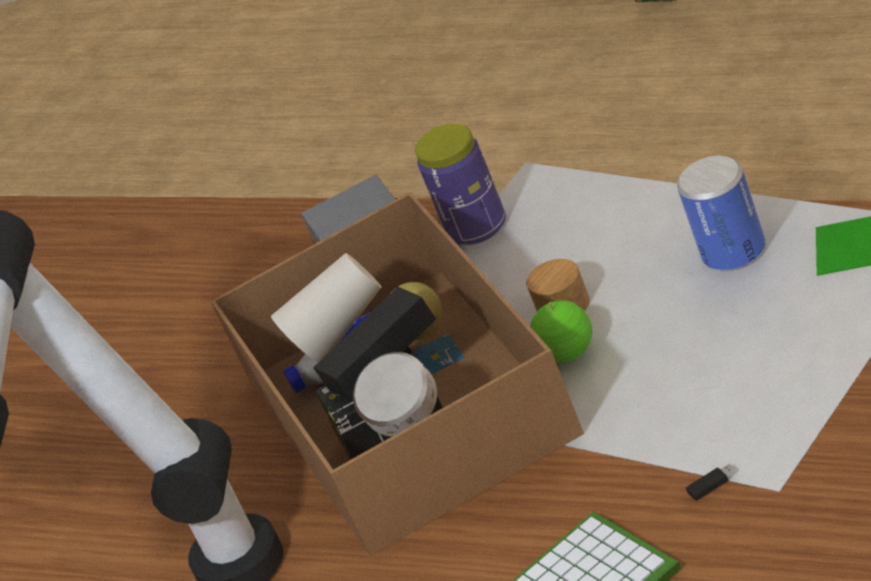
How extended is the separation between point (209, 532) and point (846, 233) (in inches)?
30.29

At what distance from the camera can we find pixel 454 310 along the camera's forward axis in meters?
3.100

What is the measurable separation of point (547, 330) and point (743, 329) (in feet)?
0.689

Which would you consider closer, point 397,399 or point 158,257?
point 397,399

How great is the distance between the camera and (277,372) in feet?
10.231

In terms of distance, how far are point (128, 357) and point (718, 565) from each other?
2.932 ft

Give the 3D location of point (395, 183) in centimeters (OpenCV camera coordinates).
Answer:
(-6.9, -18.1, 461.0)

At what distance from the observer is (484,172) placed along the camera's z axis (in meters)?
3.150

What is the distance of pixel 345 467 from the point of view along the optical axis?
276.1 centimetres

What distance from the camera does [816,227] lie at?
9.849ft

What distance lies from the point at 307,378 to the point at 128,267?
44.1cm

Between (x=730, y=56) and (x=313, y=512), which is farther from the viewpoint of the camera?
(x=730, y=56)

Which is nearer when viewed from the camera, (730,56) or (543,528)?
(543,528)

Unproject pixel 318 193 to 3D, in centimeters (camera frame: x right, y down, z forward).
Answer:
(-20.0, -16.6, 466.2)

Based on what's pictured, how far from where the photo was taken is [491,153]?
4.585m

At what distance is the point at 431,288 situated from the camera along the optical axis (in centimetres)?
314.6

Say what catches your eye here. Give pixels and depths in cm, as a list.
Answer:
- plug [709, 481]: 273.4 cm
- can [394, 393]: 284.2 cm

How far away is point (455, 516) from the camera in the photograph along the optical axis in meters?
2.834
